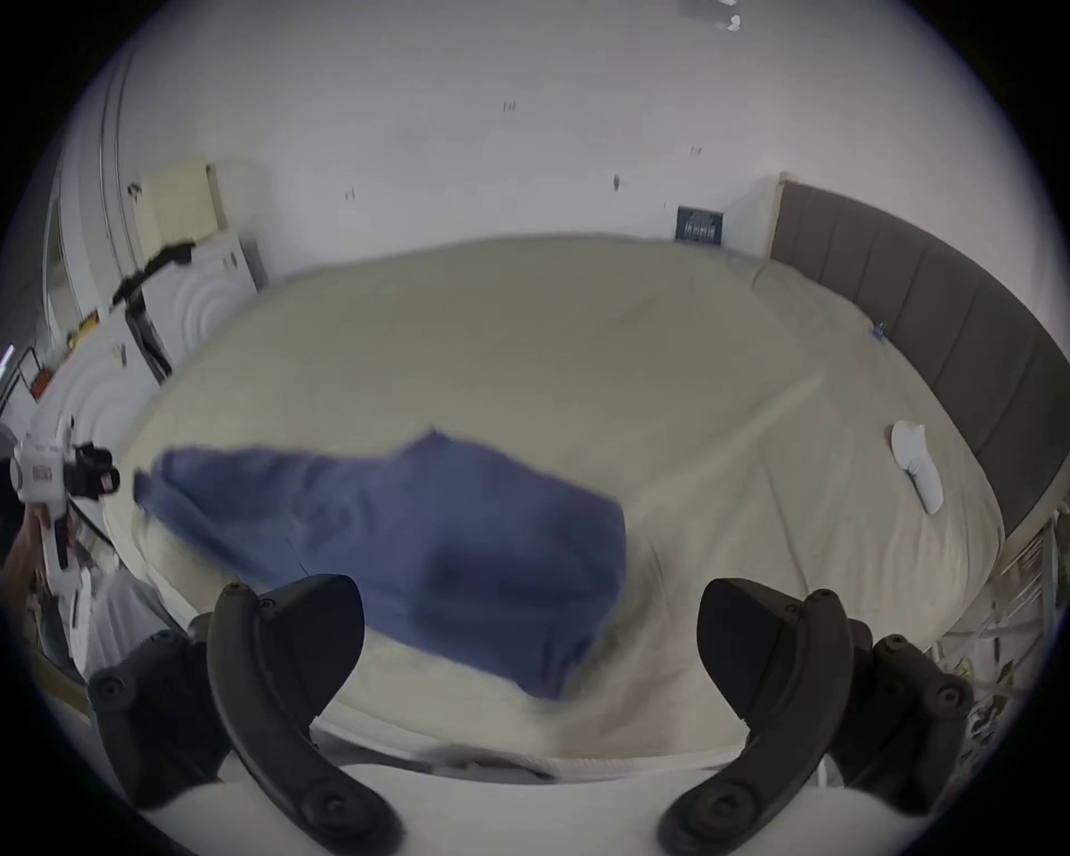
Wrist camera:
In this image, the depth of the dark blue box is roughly 87.6 centimeters.
